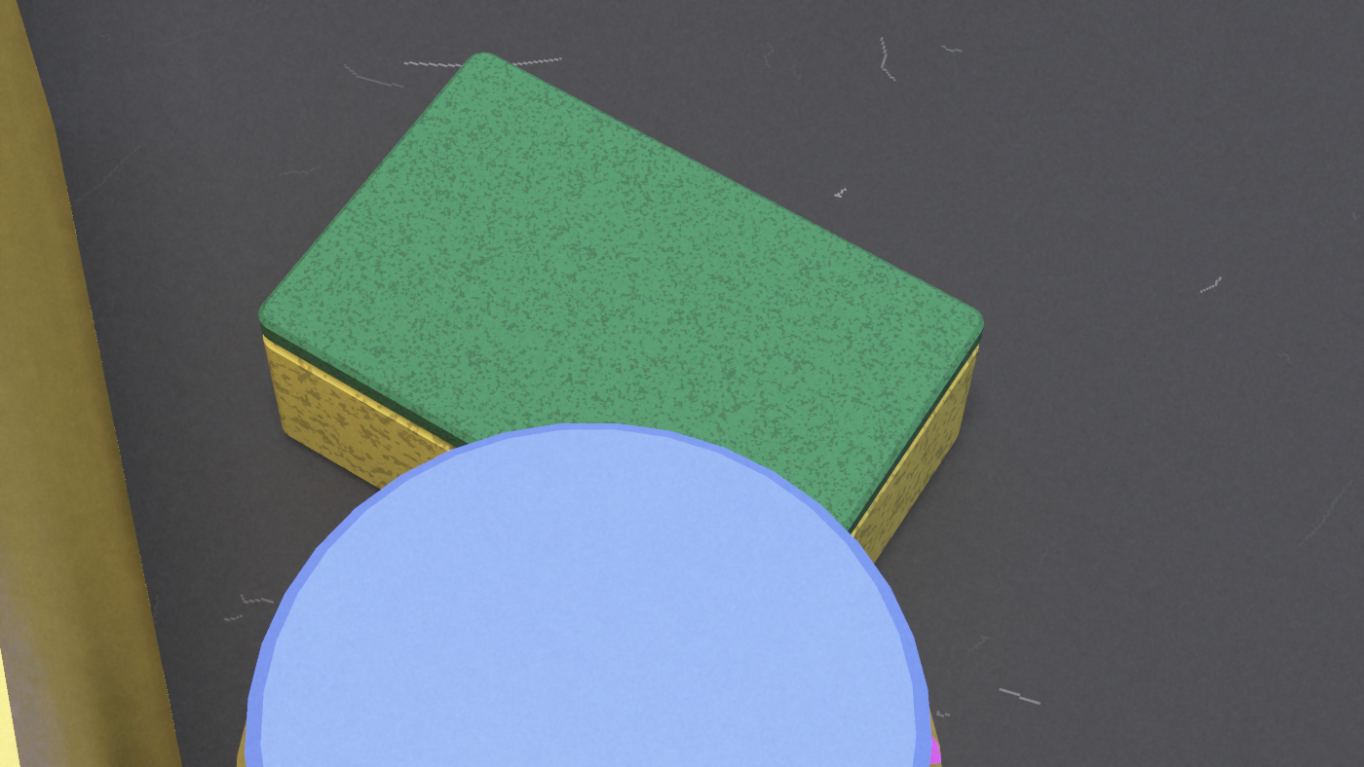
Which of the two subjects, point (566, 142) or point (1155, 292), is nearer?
point (566, 142)

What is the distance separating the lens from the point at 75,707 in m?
0.284

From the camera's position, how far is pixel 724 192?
0.469m

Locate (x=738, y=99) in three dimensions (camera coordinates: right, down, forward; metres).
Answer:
(0.011, -0.056, 0.529)

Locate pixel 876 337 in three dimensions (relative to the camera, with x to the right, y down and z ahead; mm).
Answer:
(33, -8, 455)

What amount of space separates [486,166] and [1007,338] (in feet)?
0.344

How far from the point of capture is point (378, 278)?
18.04 inches

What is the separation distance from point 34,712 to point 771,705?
93 mm

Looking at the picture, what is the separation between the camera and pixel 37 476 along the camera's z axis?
0.993 feet

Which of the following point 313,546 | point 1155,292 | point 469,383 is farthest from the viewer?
point 1155,292

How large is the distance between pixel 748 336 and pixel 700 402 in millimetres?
15

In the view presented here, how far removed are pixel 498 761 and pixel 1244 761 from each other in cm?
20.1

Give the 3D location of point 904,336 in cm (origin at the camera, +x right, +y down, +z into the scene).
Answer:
(3.8, -0.8, 45.5)

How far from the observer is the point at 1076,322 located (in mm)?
505

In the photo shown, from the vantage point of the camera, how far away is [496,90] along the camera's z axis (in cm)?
47.9

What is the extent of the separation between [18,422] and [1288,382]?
0.910 ft

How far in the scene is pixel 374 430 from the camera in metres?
0.462

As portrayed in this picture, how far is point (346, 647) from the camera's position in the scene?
12.08 inches

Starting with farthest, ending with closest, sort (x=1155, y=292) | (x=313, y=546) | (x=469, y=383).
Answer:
(x=1155, y=292)
(x=313, y=546)
(x=469, y=383)

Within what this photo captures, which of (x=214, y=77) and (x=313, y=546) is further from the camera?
(x=214, y=77)

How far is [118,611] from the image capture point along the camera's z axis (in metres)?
0.385

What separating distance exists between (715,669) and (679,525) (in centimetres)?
1.9
